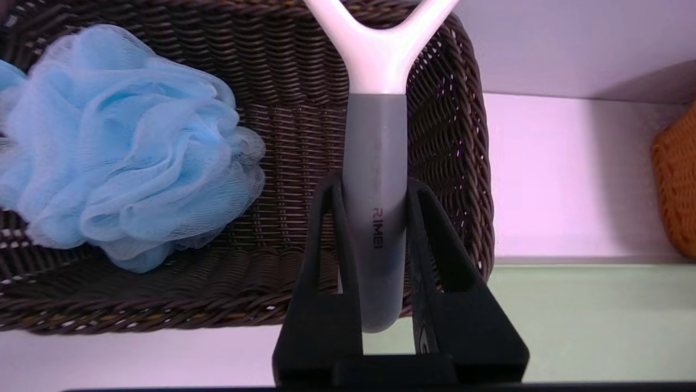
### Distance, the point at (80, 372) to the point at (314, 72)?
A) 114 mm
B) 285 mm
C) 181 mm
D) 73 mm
B) 285 mm

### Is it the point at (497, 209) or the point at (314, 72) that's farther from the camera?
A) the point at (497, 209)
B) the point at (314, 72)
A) the point at (497, 209)

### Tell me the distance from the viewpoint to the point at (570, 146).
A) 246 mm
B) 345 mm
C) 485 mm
B) 345 mm

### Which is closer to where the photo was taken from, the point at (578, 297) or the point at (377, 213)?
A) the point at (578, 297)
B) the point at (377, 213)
B) the point at (377, 213)

